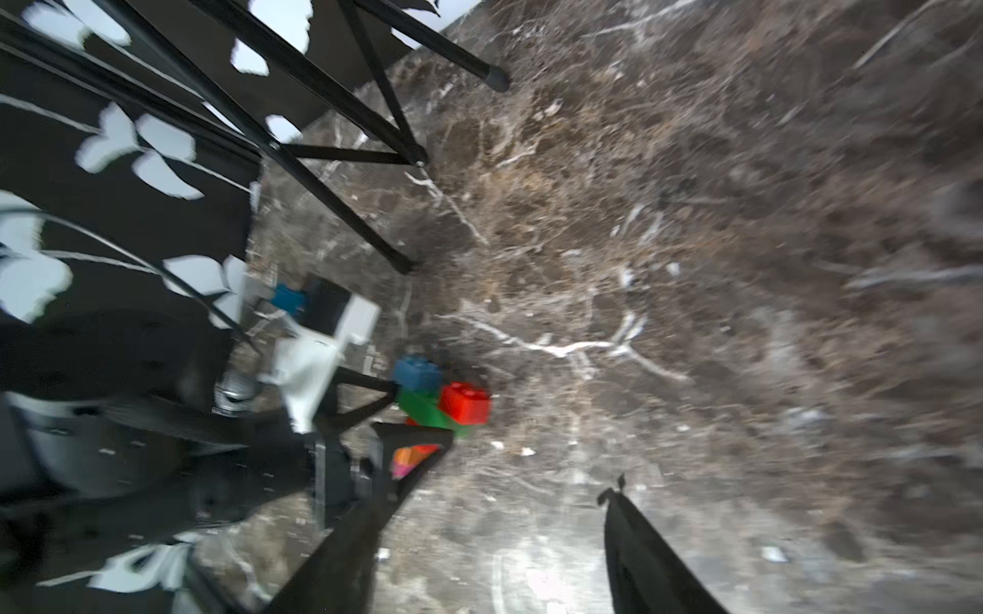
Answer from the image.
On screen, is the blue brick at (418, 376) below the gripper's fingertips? no
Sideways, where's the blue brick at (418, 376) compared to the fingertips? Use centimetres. left 6.5 centimetres
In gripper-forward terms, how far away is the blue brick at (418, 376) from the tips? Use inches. roughly 7.7 inches
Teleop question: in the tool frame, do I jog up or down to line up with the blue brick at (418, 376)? down
